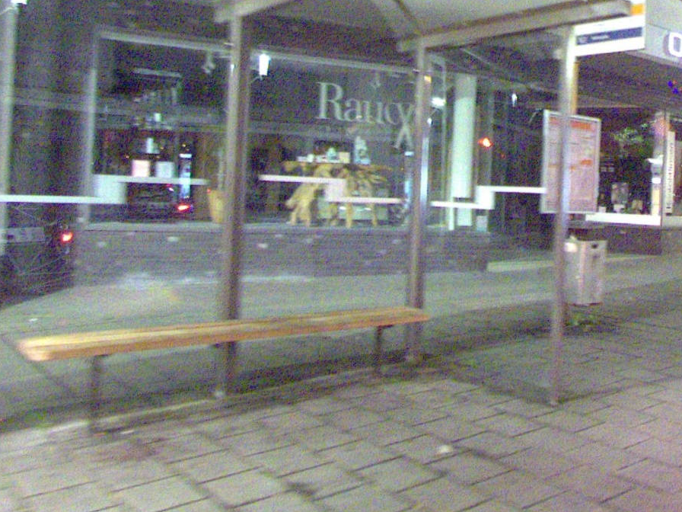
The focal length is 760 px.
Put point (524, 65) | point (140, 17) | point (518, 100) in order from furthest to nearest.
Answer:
point (518, 100)
point (524, 65)
point (140, 17)

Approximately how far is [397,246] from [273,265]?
163cm

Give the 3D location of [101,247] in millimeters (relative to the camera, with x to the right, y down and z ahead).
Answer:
(-2615, -111, 8655)

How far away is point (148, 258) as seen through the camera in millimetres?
8836

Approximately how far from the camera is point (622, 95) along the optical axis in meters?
11.7

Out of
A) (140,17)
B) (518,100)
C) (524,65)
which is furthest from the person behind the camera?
(518,100)

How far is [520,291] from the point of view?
847cm

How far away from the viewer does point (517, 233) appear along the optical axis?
14.1 metres

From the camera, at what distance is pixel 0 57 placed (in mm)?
7599

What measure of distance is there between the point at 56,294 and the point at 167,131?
10.9 m

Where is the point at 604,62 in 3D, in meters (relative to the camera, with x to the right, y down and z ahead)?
(4.11, -2.88, 11.21)

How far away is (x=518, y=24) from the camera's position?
15.3ft

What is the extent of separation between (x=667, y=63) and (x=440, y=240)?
14.7 ft

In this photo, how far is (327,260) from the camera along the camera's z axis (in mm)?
9492

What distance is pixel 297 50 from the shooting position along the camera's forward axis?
9138 millimetres

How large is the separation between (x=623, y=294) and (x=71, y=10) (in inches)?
269

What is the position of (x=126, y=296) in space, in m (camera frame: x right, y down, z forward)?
(-2.13, 0.37, 7.92)

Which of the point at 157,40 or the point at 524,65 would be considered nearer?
the point at 157,40

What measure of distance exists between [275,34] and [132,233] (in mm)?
2780

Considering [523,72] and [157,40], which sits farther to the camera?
[523,72]

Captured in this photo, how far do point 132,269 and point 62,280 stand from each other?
2.37 feet

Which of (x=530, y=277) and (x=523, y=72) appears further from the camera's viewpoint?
(x=523, y=72)

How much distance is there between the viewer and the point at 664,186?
1297 centimetres
